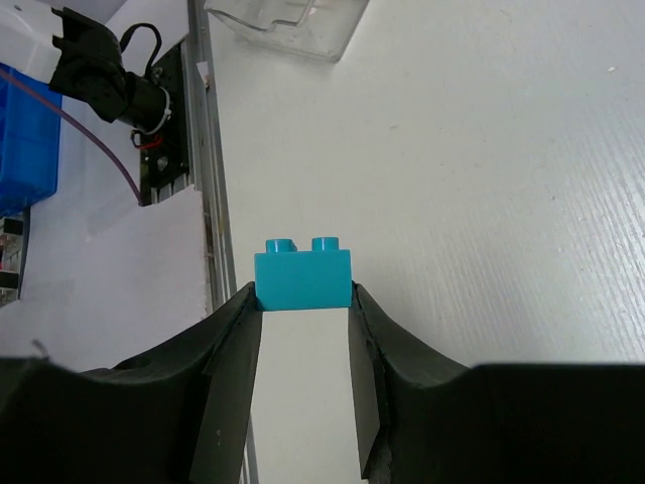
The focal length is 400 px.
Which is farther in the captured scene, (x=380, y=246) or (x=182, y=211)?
(x=182, y=211)

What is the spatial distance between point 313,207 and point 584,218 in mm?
214

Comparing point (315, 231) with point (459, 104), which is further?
point (315, 231)

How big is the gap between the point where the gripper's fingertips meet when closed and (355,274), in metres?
0.187

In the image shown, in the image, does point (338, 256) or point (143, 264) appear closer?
point (338, 256)

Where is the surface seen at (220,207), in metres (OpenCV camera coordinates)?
(-0.116, -0.046, 0.448)

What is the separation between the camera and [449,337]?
11.03 inches

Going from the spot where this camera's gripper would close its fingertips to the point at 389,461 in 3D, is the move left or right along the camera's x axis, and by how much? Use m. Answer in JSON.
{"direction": "right", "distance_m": 0.018}

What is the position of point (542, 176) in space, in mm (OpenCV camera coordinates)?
(149, -48, 265)

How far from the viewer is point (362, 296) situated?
12.9cm

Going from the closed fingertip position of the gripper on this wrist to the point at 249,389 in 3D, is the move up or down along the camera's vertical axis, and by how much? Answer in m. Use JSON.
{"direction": "down", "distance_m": 0.026}

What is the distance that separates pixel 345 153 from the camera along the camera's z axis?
36.2 cm

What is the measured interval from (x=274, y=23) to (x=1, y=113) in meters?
0.679

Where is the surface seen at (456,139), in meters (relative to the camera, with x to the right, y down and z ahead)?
(0.103, -0.084, 0.305)

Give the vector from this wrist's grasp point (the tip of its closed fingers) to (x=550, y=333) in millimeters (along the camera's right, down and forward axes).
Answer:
(150, 37, 97)

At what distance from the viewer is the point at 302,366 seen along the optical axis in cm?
34.5

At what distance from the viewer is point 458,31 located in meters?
0.321

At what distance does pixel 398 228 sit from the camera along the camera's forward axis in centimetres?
31.8

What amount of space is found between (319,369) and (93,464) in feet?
0.989

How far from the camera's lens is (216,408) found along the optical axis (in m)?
0.082

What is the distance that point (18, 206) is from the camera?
748mm

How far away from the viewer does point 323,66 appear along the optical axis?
0.398 metres

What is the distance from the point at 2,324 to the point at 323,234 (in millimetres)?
722

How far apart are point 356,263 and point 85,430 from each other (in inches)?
11.67

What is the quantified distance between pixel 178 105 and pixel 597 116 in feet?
1.528

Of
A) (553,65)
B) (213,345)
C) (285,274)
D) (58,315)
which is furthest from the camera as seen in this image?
(58,315)

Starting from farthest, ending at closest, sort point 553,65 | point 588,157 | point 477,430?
point 553,65, point 588,157, point 477,430
